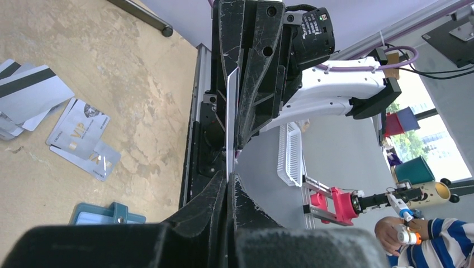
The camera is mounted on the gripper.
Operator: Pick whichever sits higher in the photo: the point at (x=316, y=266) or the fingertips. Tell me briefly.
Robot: The fingertips are higher in the photo.
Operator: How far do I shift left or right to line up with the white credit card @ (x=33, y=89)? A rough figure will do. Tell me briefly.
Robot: 10 in left, more or less.
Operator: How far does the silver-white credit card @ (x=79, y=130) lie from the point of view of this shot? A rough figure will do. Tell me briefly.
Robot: The depth is 14 in.
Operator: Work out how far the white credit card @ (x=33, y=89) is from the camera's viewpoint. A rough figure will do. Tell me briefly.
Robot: Roughly 12 in from the viewpoint.
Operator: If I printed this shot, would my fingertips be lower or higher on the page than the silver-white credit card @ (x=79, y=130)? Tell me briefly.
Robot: In the shot, the fingertips appear lower than the silver-white credit card @ (x=79, y=130).
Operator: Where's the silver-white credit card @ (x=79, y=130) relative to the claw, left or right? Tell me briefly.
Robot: Left, I think.
